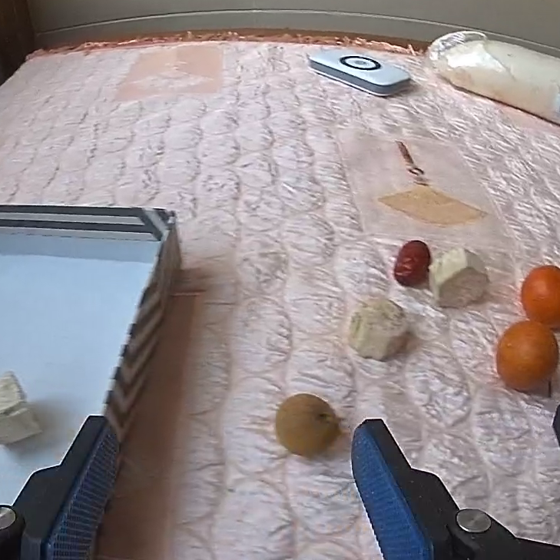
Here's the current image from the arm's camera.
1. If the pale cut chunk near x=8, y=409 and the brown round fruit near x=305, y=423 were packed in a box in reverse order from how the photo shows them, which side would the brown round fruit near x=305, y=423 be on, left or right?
Left
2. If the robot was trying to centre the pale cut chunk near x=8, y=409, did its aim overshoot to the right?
Yes
